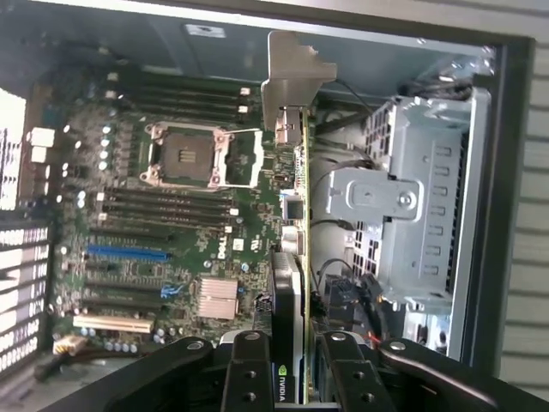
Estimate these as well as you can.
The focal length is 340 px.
please estimate depth for the gpu at 296,258 -> It's 15.6 cm away.
Depth reading at the spot at pixel 232,196? -> Around 39.0 cm.
How far is the metal drive cage at 403,197 from the motherboard at 172,197? -> 24.8 cm or so.
In this picture, how far from the camera is the motherboard at 172,197? -> Close to 38.6 cm.
Depth to the metal drive cage at 403,197, please. -> Somewhere near 31.8 cm.
How far away does the spot at pixel 515,316 sit from the point where this was shot? -> The depth is 39.2 cm.
Which of the spot at pixel 251,299 and the spot at pixel 444,216 is the camera farther from? -> The spot at pixel 251,299 is more distant.
Would the spot at pixel 383,212 be farther from the viewpoint than the spot at pixel 151,168? True or false? -> false
